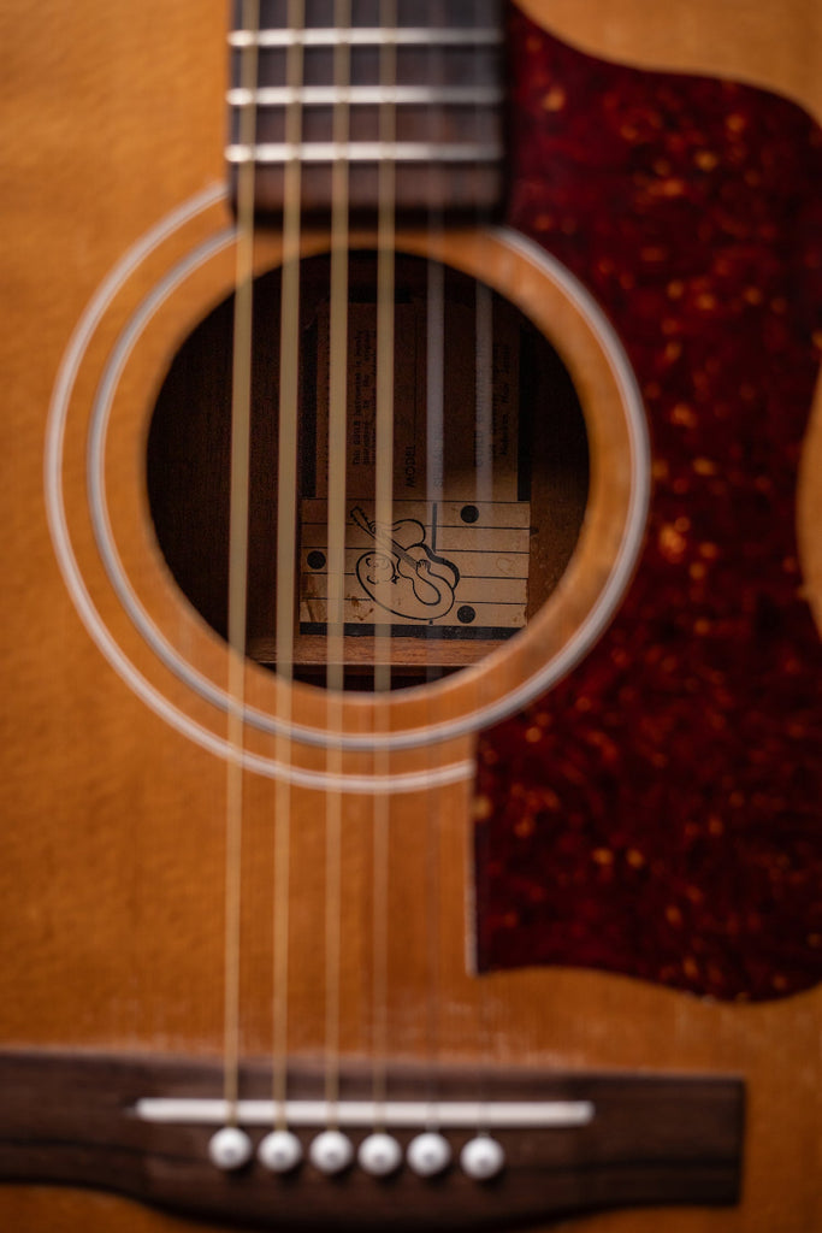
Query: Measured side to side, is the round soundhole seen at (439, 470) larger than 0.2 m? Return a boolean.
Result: False
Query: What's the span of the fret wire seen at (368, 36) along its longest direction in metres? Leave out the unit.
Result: 0.051
